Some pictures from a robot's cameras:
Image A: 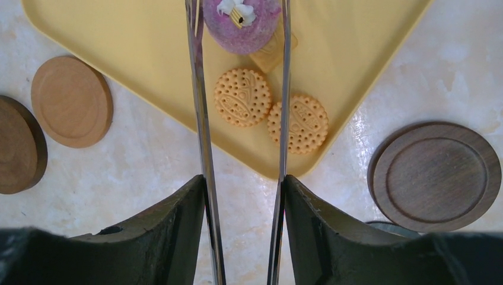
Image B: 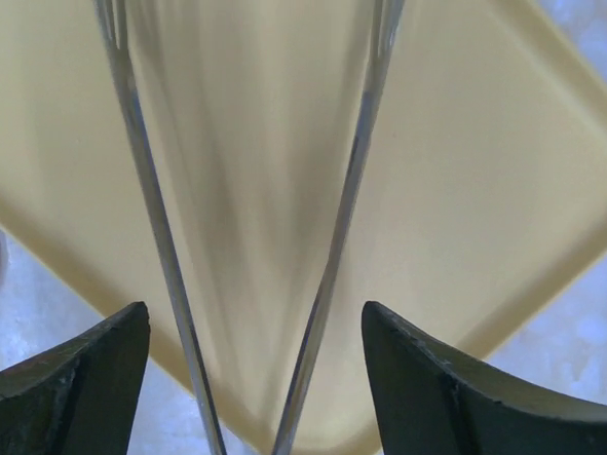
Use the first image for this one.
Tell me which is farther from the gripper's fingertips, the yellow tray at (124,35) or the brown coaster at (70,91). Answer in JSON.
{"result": "brown coaster"}
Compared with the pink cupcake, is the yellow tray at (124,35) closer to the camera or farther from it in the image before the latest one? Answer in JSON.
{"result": "farther"}
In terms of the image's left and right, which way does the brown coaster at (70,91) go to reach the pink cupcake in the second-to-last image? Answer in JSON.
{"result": "right"}
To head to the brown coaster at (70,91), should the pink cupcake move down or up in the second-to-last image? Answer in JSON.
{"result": "down"}
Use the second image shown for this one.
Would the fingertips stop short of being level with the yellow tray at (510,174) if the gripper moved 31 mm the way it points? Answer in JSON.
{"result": true}
